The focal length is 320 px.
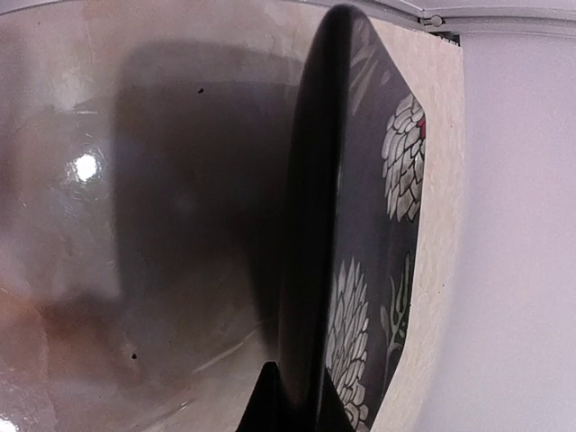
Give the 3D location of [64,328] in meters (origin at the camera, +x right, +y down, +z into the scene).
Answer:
(-0.069, 0.034, 0.077)

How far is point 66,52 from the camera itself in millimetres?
63

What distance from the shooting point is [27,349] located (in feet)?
0.22

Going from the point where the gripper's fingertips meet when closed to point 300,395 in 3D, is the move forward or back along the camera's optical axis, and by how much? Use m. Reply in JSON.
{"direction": "back", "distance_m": 0.028}

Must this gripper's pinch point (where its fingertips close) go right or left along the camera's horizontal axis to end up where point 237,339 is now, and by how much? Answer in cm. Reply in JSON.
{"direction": "left", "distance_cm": 2.4}

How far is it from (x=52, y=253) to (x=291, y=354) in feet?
0.23

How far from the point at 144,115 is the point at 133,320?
0.07 m

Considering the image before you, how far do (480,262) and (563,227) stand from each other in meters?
0.14

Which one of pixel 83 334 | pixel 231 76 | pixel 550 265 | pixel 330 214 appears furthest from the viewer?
pixel 550 265

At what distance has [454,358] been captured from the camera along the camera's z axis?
0.48 meters

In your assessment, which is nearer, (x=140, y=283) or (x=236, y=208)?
(x=140, y=283)

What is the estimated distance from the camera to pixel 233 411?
0.14 metres

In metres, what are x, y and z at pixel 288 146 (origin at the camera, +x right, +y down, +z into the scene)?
(0.000, -0.029, 0.130)

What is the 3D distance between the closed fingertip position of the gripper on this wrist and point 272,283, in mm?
51

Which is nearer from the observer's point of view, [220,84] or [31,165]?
[31,165]

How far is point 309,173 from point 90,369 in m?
0.10

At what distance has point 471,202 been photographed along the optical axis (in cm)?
38.6

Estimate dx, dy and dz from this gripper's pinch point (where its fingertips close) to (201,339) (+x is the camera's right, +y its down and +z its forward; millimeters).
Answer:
(-36, -2, 23)

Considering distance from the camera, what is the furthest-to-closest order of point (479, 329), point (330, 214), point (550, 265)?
point (479, 329) → point (550, 265) → point (330, 214)

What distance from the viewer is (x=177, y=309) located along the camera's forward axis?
0.11 meters

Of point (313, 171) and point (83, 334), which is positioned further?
point (83, 334)

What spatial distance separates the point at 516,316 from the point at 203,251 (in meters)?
0.48

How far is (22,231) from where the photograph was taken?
0.07 metres

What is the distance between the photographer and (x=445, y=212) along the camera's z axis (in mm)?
315

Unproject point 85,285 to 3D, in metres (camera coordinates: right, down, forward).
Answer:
(-0.062, 0.021, 0.081)

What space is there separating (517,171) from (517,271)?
5.57 inches

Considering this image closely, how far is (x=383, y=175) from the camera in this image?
0.15 metres
